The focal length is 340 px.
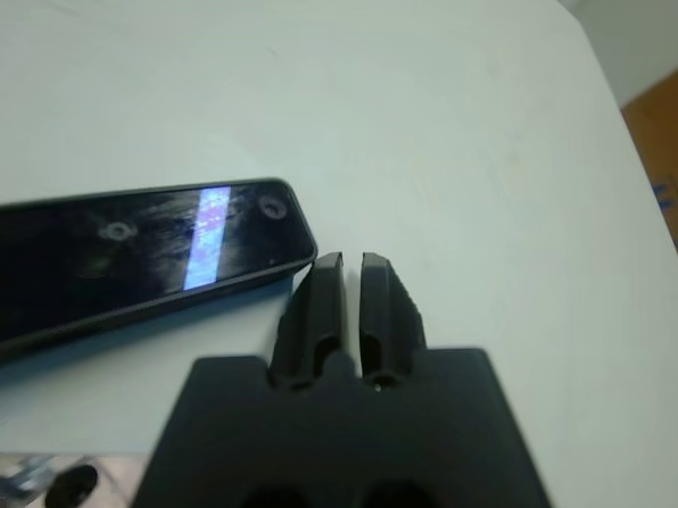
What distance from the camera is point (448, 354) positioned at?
59 millimetres

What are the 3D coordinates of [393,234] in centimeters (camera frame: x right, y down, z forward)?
(2.1, -0.8, 13.2)

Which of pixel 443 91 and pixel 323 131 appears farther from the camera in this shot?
pixel 443 91

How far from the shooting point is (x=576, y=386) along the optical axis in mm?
151

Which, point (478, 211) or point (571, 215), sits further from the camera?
point (571, 215)

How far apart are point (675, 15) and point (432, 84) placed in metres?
2.325

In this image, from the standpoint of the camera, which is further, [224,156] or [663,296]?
[663,296]

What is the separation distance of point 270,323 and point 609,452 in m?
0.170

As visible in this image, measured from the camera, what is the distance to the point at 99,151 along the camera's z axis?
0.301 feet

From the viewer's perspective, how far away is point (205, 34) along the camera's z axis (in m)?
0.127

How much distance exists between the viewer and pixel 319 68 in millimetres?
151

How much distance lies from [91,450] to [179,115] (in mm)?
92

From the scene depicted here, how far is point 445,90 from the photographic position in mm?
200

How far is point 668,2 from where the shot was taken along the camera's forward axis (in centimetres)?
158.5

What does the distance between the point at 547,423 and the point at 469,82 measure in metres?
0.201

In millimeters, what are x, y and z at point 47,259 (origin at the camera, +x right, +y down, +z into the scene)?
(-58, 1, 69)

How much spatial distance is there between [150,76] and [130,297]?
7.5 cm

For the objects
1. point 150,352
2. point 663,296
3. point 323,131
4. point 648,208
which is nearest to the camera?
point 150,352

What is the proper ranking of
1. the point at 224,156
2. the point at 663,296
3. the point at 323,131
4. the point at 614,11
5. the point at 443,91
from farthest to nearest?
the point at 614,11 → the point at 663,296 → the point at 443,91 → the point at 323,131 → the point at 224,156

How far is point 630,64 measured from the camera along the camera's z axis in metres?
1.703

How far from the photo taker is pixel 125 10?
115 mm

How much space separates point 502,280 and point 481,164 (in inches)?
2.74

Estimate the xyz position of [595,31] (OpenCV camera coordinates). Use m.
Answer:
(1.463, -1.274, 1.918)
